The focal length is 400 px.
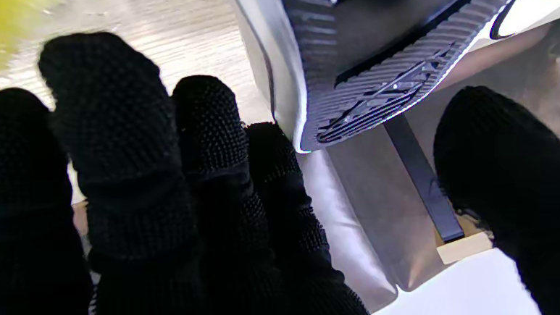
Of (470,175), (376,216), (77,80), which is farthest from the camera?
(376,216)

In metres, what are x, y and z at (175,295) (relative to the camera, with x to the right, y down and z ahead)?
(-0.019, 0.024, 0.069)

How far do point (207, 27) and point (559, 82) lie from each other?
0.538 metres

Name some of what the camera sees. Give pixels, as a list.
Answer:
- tipped shoe (367, 11)

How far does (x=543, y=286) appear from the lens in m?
0.070

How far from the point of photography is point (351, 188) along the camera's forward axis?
1.543ft

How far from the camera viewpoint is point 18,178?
7.8 cm

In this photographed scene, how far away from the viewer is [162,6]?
134mm

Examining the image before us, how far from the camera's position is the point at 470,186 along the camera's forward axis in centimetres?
8.1

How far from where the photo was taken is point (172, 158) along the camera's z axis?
0.070 metres

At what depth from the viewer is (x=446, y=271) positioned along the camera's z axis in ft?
1.542

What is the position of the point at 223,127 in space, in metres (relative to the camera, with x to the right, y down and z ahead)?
(-0.013, -0.007, 0.090)

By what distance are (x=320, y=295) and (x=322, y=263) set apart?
1.1cm

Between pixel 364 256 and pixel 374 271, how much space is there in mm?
18

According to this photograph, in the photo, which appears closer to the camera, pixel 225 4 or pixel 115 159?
pixel 115 159

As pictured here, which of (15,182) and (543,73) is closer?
(15,182)

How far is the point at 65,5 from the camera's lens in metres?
0.110
